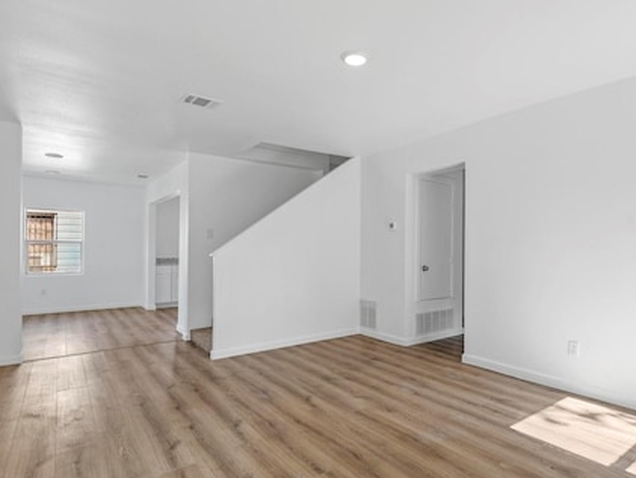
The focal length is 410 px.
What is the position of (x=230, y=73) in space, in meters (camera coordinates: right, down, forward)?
(-0.63, -1.24, 3.22)

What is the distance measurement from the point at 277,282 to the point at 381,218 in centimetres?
160

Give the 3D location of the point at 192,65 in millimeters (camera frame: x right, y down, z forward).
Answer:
(-872, -1239, 3117)

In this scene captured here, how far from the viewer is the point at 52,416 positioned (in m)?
3.26

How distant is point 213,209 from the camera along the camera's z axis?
612 centimetres

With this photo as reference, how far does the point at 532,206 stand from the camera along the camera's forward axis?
3.58 m

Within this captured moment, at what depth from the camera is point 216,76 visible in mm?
3287

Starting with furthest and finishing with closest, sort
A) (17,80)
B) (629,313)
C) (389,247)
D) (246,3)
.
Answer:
(389,247) > (17,80) > (629,313) > (246,3)

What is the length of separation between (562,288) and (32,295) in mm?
8812

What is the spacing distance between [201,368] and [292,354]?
98cm

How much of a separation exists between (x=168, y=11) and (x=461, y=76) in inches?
79.6

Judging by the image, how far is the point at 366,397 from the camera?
3343mm

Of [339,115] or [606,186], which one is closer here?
[606,186]

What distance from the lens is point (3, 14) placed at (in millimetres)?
2584

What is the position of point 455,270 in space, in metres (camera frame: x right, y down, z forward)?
(1.92, 0.43, 5.44)

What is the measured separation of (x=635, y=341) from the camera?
2.80 m

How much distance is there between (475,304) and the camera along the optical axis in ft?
13.5

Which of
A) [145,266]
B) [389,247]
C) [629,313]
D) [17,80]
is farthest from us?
[145,266]

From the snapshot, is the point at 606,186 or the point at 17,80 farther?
the point at 17,80

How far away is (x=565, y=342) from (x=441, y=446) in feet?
5.45

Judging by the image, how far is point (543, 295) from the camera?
11.4 ft

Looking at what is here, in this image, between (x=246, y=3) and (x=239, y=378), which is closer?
(x=246, y=3)

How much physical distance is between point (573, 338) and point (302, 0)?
3.23 m
